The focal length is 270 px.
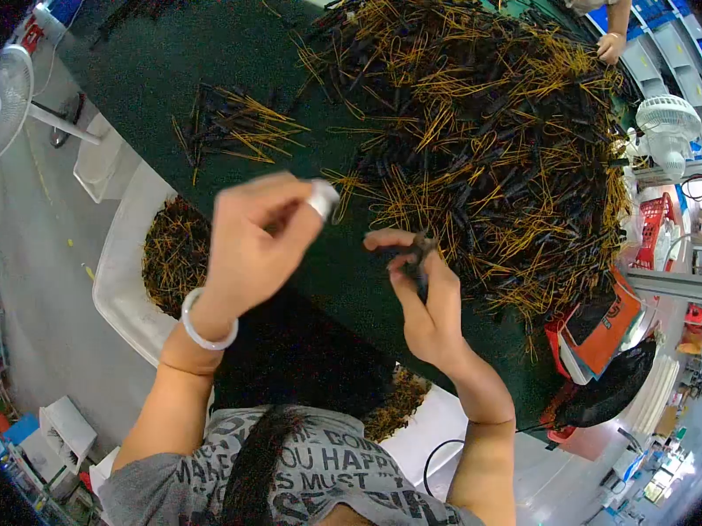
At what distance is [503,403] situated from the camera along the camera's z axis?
0.957 ft

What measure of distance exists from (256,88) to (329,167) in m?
0.17

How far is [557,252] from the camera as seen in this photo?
29.3 centimetres

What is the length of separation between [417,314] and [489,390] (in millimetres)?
173

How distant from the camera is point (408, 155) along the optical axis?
328 mm

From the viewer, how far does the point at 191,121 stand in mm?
304

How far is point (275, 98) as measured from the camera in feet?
1.04

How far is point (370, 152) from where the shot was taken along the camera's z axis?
1.083 ft

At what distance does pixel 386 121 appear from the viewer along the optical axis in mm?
331

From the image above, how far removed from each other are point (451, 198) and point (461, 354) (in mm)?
186

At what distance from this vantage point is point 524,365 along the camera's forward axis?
0.39m

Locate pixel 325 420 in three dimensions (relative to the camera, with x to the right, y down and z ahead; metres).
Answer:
(-0.040, 0.235, 0.350)

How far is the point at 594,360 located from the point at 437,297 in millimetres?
591

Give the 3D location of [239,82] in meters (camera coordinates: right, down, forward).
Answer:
(-0.168, -0.265, 0.308)

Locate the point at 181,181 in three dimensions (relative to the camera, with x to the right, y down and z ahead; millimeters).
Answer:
(-242, -113, 313)

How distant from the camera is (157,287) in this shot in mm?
873
